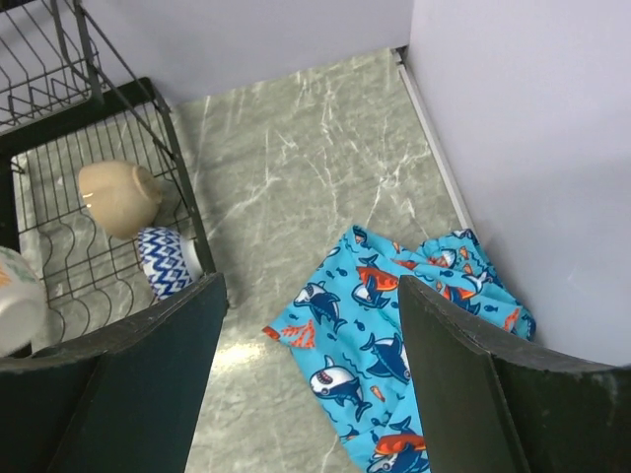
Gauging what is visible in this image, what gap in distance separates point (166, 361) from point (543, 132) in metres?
0.390

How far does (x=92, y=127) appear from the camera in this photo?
0.674 meters

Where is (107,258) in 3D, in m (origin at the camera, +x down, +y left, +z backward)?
(0.037, 0.327, -0.585)

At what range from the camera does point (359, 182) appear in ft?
1.939

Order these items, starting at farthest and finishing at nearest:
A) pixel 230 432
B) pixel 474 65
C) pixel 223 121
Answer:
pixel 223 121
pixel 230 432
pixel 474 65

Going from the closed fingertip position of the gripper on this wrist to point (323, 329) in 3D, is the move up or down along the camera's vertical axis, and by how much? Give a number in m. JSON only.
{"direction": "down", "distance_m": 0.102}

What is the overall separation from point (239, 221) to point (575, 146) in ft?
1.428

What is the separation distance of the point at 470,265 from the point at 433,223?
10.2cm

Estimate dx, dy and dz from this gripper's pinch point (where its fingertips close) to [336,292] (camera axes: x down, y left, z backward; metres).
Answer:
(0.060, -0.024, -0.380)

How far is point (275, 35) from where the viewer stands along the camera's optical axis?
0.600m

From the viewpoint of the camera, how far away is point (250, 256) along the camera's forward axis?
569mm

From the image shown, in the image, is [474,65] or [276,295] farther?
[276,295]

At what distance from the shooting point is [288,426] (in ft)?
1.603

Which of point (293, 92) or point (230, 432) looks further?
point (293, 92)

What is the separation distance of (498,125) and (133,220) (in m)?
0.479

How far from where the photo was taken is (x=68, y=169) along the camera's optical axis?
2.136 feet

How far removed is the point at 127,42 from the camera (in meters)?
0.552

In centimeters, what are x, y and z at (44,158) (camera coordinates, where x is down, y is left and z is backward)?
(-13.2, 48.1, -66.4)

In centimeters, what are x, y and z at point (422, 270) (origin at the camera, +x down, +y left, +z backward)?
(4.5, -12.4, -48.2)

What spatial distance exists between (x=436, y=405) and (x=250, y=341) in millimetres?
461

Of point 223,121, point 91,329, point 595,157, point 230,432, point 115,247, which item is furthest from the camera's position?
point 223,121

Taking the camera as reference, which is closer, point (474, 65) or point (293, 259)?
point (474, 65)

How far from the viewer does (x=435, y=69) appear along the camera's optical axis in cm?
58.0

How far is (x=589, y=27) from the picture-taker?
11.11 inches

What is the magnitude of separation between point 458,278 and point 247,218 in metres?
0.313

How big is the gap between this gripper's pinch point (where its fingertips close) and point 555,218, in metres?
0.336

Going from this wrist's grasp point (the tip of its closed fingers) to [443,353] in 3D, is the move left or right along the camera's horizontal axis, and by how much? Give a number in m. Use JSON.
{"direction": "right", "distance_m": 0.034}
